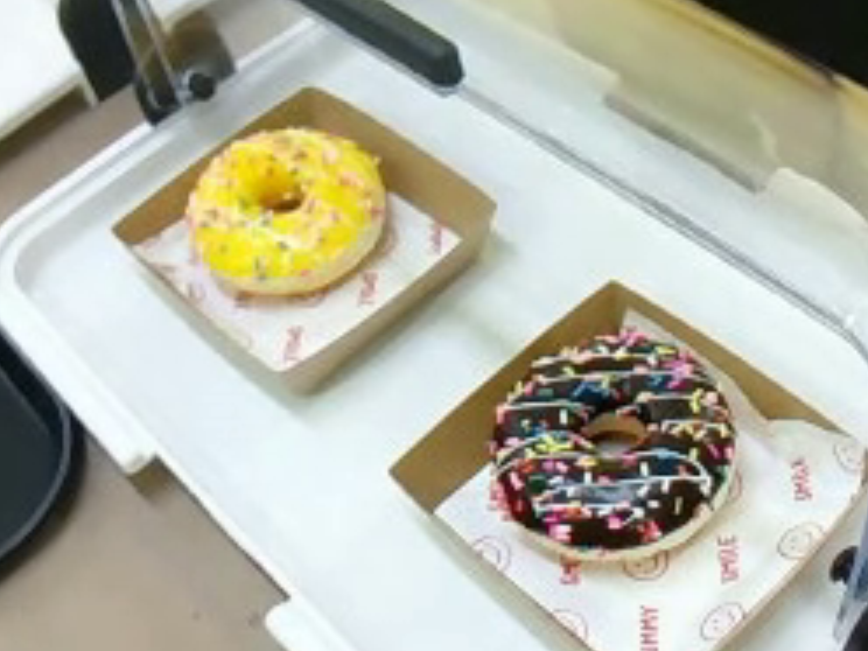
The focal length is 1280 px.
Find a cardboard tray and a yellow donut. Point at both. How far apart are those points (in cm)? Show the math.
Cardboard tray: at (418, 173), depth ≈ 59.6 cm
Yellow donut: at (292, 208), depth ≈ 58.6 cm
Gap across the image ≈ 6.1 cm
Depth gap = 59.6 − 58.6 = 1.0 cm
Distance = √(gap across the image² + depth gap²) = √(6.1² + 1.0²) = 6.2 cm
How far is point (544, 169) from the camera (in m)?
0.602
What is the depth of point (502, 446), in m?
0.491
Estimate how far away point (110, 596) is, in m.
0.530
